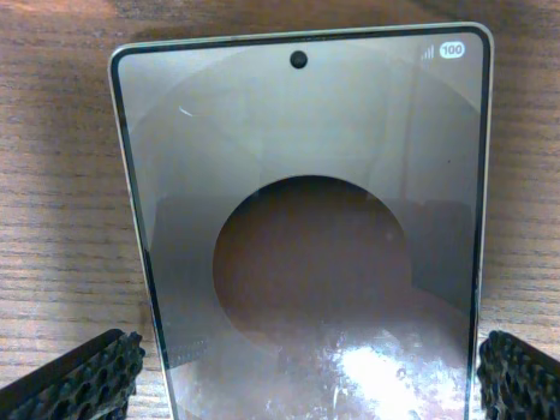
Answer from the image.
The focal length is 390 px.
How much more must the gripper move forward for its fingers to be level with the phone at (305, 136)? About 0.018 m, forward only.
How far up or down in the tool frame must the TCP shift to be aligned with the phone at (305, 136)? Go 0.049 m up.
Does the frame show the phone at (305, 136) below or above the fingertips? In the frame, the phone at (305, 136) is above the fingertips.
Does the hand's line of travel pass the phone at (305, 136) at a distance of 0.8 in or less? no
